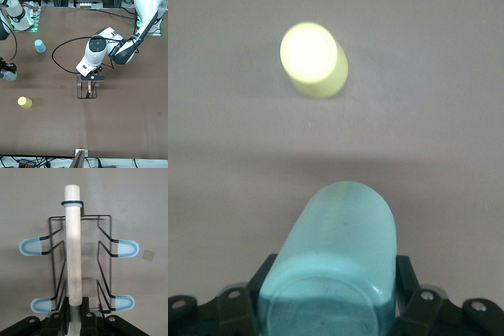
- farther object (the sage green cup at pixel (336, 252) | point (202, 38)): point (202, 38)
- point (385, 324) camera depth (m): 0.106
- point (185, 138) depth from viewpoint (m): 0.374
